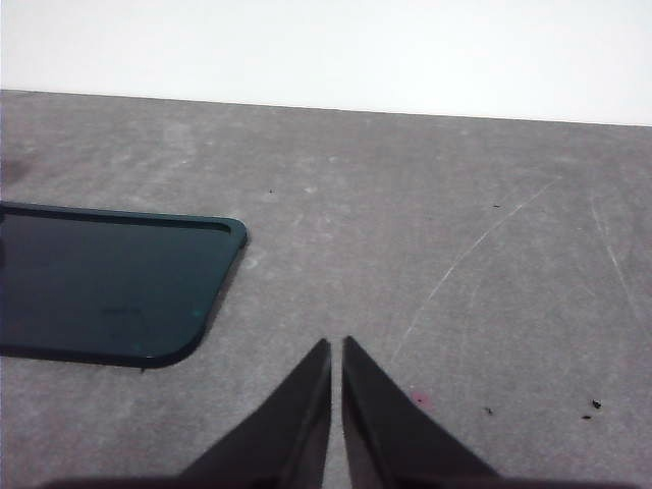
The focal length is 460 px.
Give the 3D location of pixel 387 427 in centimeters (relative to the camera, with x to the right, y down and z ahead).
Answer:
(0.9, 3.1, 7.8)

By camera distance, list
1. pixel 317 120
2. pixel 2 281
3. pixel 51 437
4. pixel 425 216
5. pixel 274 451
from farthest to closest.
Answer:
pixel 317 120, pixel 425 216, pixel 2 281, pixel 51 437, pixel 274 451

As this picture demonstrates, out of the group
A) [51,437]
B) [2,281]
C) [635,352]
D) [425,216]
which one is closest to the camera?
[51,437]

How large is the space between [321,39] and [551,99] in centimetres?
34.2

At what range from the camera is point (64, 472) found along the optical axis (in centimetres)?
21.4

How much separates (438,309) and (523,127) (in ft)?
1.465

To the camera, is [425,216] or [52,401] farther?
[425,216]

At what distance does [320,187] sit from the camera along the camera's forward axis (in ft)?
1.559

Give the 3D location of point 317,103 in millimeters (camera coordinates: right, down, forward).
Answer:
(-25, -212, 697)

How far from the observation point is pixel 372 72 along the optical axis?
2.189ft

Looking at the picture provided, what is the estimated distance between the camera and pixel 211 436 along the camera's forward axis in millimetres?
232

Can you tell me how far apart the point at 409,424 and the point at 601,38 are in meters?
0.713

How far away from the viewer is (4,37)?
678 millimetres

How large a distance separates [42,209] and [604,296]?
46.6cm

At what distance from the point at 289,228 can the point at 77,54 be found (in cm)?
51.7

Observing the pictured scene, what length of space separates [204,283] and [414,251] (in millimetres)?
170

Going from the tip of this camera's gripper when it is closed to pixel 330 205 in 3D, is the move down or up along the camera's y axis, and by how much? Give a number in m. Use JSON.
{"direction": "up", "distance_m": 0.067}

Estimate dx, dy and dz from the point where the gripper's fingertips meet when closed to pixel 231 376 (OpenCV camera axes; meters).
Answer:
(-0.060, 0.047, 0.142)

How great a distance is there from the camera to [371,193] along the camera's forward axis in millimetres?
470

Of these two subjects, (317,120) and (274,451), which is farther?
(317,120)

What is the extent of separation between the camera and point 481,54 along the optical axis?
2.111 ft

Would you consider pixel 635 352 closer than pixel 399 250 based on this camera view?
Yes

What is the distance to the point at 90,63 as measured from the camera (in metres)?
0.692

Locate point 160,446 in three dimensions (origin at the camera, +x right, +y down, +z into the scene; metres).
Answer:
(-0.085, 0.100, 0.227)

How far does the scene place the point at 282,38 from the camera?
652 millimetres

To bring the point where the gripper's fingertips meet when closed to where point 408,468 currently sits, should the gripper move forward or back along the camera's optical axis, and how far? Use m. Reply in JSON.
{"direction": "back", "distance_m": 0.055}

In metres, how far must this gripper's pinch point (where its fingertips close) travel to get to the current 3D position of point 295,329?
0.180
